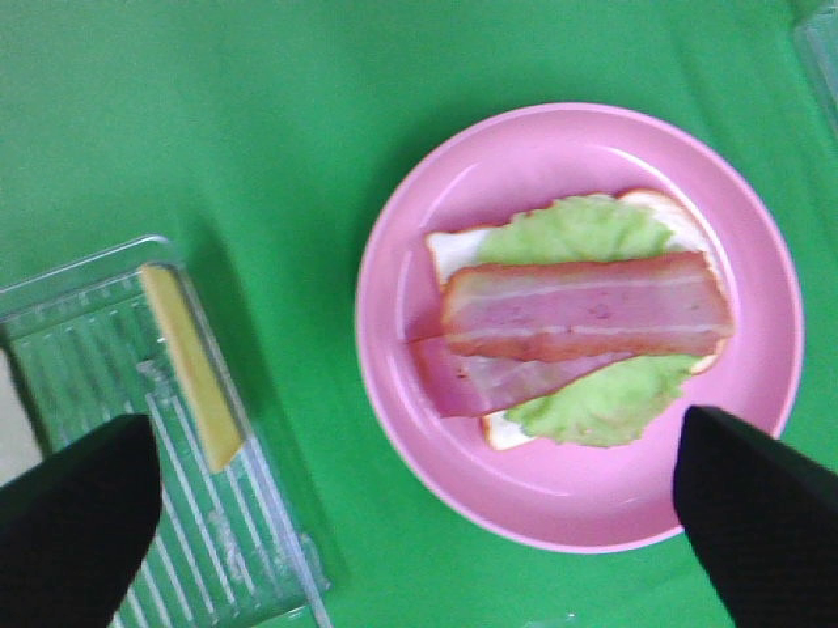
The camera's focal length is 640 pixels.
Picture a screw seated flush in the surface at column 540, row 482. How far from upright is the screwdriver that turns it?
about 16 deg

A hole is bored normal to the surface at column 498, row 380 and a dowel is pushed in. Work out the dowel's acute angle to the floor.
about 79 deg

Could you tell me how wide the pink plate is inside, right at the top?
about 19.9 cm

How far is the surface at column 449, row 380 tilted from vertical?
about 51 deg

